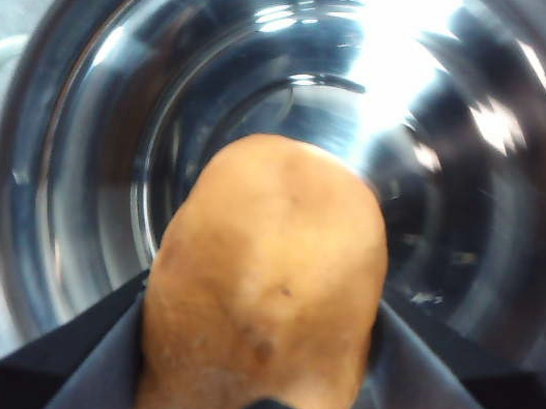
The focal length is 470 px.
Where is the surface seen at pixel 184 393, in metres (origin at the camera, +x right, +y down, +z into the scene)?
(-0.017, 0.038, 0.094)

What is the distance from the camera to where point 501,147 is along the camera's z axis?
21.0 cm

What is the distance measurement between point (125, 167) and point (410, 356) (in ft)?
0.57

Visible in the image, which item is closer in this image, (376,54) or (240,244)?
(240,244)

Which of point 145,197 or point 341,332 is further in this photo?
point 145,197

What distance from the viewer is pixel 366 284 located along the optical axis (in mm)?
101

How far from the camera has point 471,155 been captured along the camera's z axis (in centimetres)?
22.3

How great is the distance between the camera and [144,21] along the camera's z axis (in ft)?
0.64

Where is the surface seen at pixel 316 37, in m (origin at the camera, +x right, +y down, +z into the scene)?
(0.022, -0.083, 0.229)

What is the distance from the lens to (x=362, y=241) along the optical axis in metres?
0.10

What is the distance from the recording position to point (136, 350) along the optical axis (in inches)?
4.21

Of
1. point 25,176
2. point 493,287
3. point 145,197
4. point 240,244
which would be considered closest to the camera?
point 240,244

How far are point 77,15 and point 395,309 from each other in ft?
0.53

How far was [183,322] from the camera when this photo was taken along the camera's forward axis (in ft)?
0.30

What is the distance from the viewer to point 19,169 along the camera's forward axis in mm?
190

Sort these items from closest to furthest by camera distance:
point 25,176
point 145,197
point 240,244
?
point 240,244 → point 25,176 → point 145,197

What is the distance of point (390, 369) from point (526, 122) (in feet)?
0.45

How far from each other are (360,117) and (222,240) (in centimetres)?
17.8

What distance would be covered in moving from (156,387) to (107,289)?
0.12 metres

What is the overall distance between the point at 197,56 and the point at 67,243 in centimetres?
10.5

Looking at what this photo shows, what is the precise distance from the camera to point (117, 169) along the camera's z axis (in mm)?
223

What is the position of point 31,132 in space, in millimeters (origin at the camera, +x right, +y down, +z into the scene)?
(-99, -30, 190)

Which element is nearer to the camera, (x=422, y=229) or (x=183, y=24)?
(x=183, y=24)
